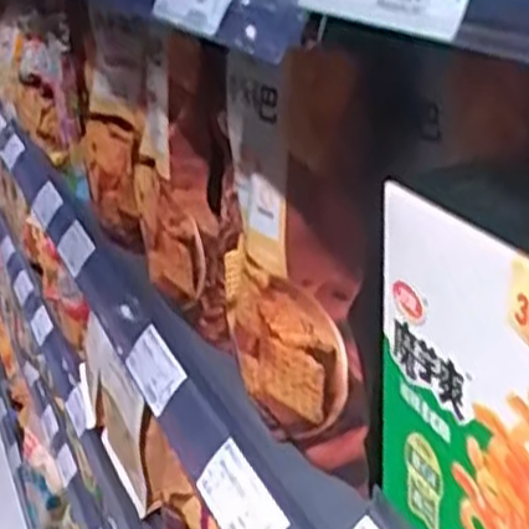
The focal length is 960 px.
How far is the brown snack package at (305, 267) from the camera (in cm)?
54.1
